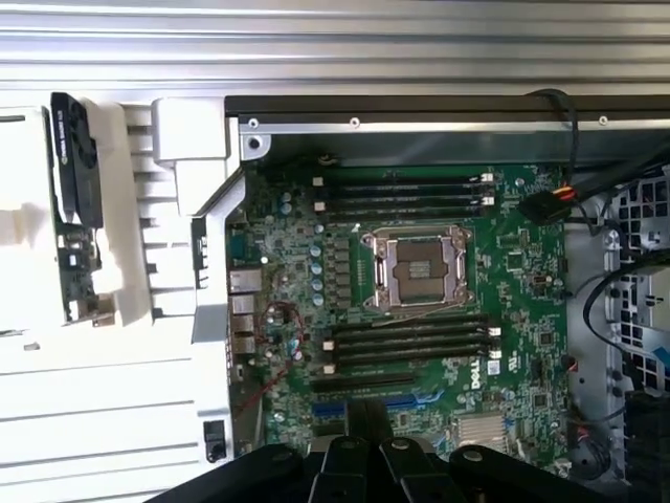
Question: Let me know the depth of pixel (447,109).
Answer: ~8.4 inches

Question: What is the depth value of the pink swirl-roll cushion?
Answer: Not in this picture

Question: Locate an open computer case with one point.
Answer: (419,106)

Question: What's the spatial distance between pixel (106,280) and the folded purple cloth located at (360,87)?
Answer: No folded purple cloth in view

Question: Locate the green motherboard and estimate the distance from the camera (inches).
Answer: (419,313), 14.6 inches

